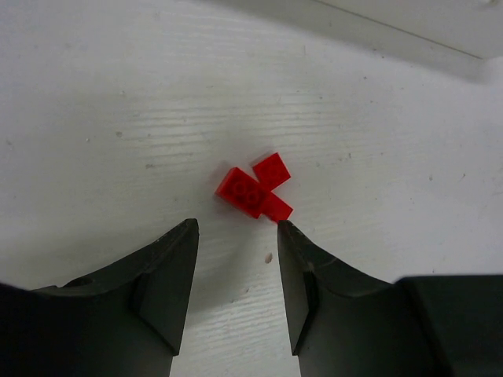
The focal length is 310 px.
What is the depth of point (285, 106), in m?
0.173
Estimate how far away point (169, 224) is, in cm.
15.0
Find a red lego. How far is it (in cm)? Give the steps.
Pixel: (271, 172)
Endpoints: (264, 160), (279, 185)
Size in pixels = sqrt((279 - 264)^2 + (185 - 160)^2) = 29 px
Physical size ≈ 1.6 cm
Depth = focal length * physical size / size in pixels = 310 * 1.6 / 29 = 17.1 cm
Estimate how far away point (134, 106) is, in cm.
14.5
